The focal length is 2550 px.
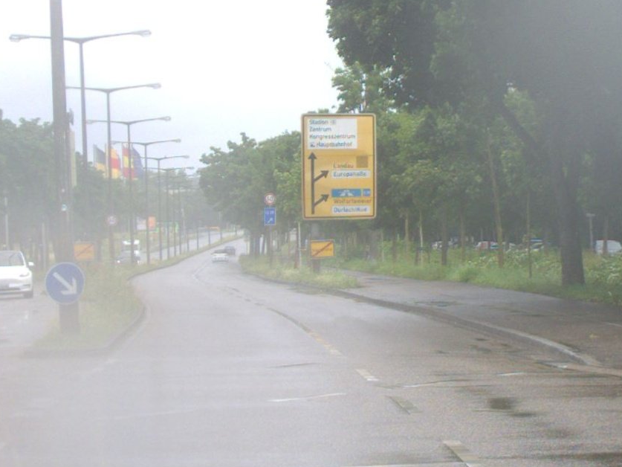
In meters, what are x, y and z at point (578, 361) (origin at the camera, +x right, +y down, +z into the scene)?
(3.56, 1.68, 33.91)

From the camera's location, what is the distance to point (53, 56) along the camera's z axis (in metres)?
36.2

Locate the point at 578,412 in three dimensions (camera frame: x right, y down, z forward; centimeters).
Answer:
(222, 148, 2120)

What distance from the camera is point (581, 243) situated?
210 ft

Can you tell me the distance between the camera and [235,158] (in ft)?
119

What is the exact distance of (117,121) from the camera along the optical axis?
3625 centimetres

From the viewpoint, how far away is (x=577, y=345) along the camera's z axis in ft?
120

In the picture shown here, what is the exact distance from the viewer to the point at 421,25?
5951cm

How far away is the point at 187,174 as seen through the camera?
3643cm

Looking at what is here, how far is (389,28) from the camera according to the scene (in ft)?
204

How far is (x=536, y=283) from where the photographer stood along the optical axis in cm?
7160

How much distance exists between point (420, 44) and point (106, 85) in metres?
28.6

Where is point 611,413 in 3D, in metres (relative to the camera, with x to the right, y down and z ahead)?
(2.50, 1.48, 21.21)
